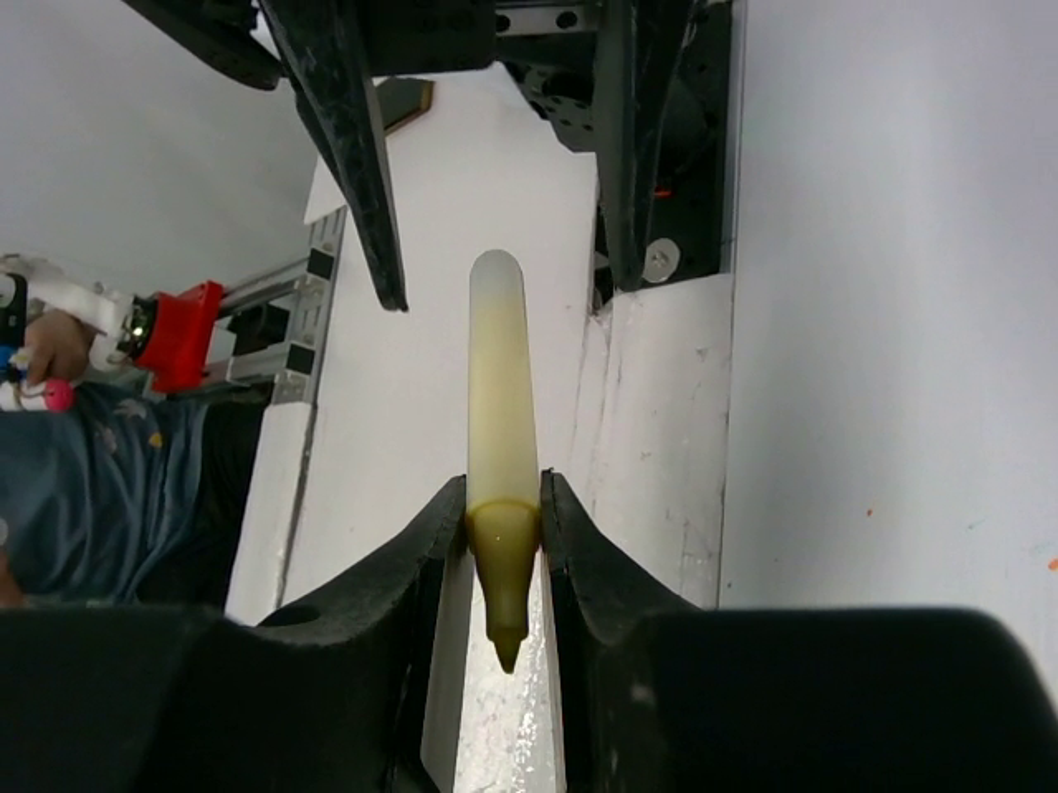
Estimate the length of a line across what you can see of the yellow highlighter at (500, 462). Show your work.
True span ≈ 1.3 cm
Edge pixels: (468, 462), (536, 462)
Span in pixels = 536 - 468 = 68 px
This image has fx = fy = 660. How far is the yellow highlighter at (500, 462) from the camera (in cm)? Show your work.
Distance = focal length * true span / span in pixels = 660 * 1.3 / 68 = 12.6 cm
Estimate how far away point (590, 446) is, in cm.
42.5
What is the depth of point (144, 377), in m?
1.121
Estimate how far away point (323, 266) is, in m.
0.783
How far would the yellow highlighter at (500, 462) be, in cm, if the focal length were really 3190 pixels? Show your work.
Distance = focal length * true span / span in pixels = 3190 * 1.3 / 68 = 61.0 cm
